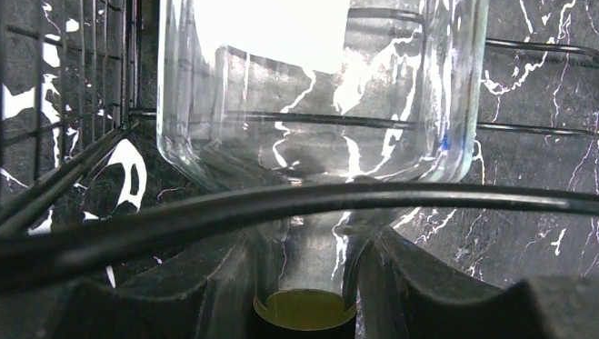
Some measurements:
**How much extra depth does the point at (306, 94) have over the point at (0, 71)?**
approx. 0.034 meters

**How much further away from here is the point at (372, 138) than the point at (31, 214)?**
approx. 0.036 meters

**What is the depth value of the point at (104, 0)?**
approx. 0.127 meters

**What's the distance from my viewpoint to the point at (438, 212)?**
approx. 0.187 meters

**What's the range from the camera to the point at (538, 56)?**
approx. 0.185 meters

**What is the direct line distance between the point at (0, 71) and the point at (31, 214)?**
approx. 0.047 meters

